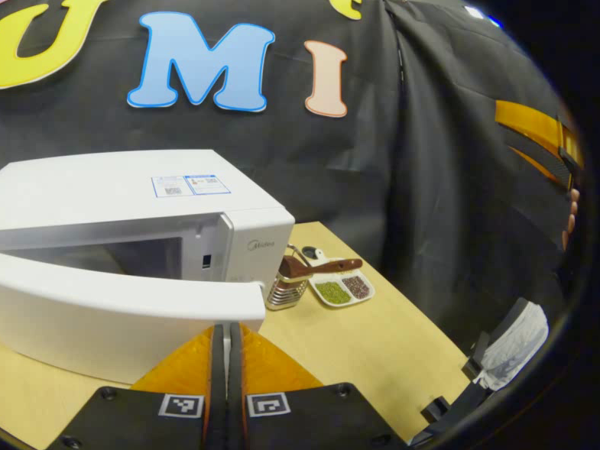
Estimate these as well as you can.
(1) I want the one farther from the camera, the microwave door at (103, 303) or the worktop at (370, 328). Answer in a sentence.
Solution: The worktop is farther.
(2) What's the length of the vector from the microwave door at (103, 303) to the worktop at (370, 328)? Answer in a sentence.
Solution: I'd say 53.4 cm.
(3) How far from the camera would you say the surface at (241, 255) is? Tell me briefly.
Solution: Depth: 26.5 cm.
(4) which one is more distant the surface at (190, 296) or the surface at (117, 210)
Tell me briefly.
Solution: The surface at (117, 210), I'd say.
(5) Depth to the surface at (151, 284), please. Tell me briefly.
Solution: 13.0 cm.
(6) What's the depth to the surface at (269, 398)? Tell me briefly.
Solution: Roughly 6.5 cm from the viewpoint.
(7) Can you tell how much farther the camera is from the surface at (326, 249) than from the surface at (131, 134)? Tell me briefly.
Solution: 31.4 cm farther.
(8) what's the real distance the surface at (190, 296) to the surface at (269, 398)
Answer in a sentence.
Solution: It's about 9.6 cm.
